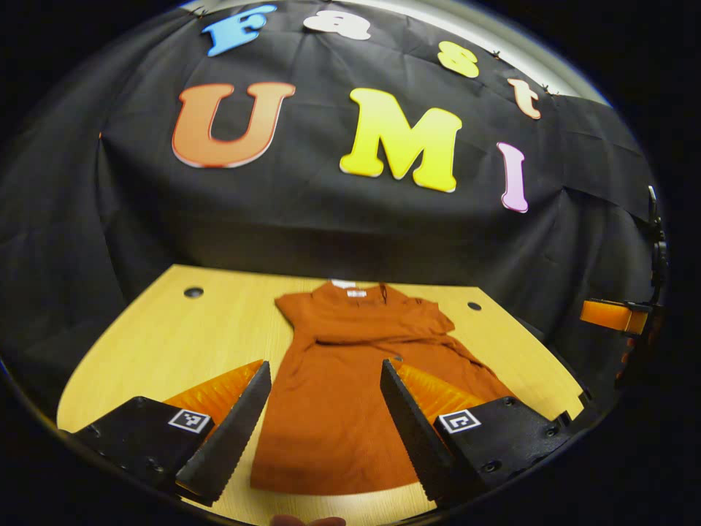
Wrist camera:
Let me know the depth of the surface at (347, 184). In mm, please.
Close to 537 mm.

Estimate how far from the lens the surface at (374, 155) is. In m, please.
Around 0.519 m.

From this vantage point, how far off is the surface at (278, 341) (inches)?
The camera is 15.4 in from the surface at (278, 341).

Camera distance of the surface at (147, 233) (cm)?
I'd say 48.5 cm.

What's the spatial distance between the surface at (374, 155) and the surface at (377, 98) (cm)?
Best guess: 19.1 cm.

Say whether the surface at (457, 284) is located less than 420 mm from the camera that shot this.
no

